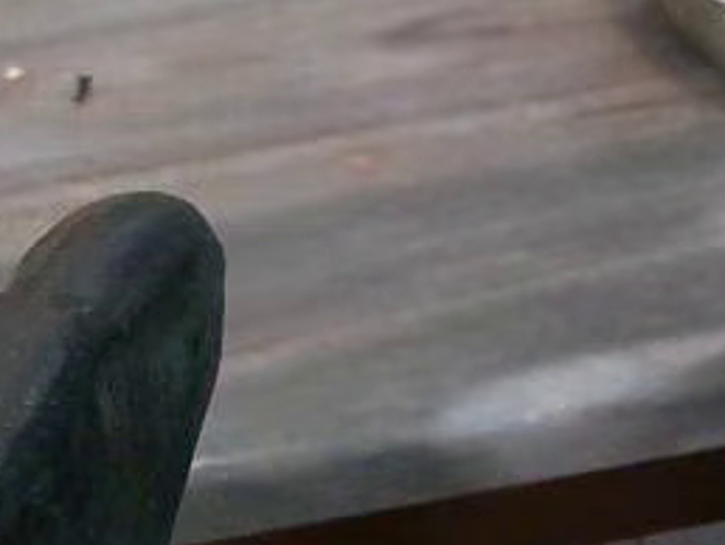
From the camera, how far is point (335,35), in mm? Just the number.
269

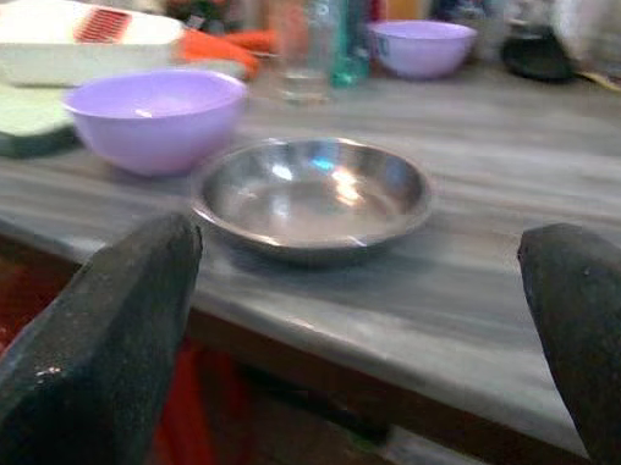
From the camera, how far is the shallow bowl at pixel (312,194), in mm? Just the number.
365

